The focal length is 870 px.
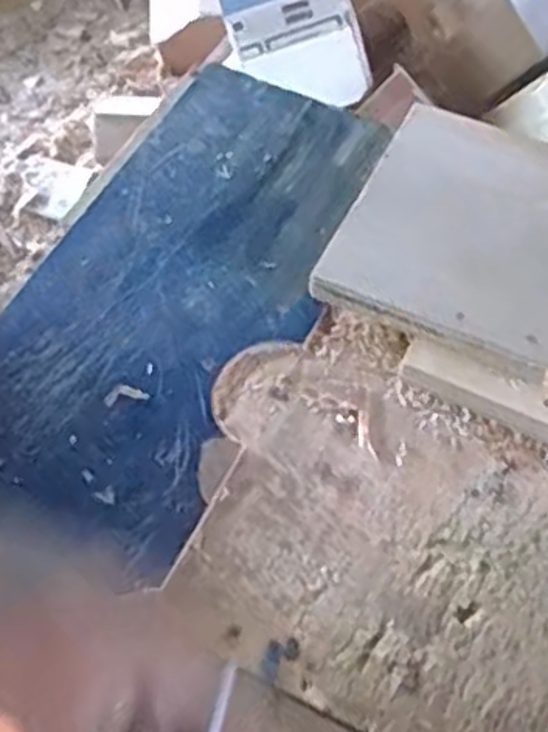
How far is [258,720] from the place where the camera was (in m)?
0.62

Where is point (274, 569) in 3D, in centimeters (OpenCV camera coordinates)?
(0.0, 9.6, 40.4)

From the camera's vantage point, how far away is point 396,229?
470 millimetres

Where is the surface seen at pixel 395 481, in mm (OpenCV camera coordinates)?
(60, 57, 430)

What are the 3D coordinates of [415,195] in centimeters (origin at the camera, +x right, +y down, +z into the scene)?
(7.7, -9.3, 47.9)

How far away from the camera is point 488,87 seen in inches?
29.39

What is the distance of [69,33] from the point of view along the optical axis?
105.5 cm

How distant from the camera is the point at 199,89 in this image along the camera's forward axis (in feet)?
1.89

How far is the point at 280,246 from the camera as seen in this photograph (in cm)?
50.8

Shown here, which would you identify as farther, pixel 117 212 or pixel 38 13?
pixel 38 13

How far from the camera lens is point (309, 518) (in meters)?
0.42

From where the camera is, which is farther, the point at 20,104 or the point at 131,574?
the point at 20,104

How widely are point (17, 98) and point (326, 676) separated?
2.660 ft

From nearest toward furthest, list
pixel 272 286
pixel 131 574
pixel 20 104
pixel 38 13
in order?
1. pixel 131 574
2. pixel 272 286
3. pixel 20 104
4. pixel 38 13

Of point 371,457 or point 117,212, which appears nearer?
point 371,457

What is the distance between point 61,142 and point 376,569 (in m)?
0.67

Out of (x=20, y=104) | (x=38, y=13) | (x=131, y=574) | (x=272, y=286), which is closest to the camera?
(x=131, y=574)

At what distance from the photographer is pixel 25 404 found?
446 millimetres

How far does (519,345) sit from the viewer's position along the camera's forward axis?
0.43m

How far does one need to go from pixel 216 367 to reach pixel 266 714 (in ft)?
0.97

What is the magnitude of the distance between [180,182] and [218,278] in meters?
0.08

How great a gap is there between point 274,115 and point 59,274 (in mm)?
183

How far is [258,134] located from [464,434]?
240mm
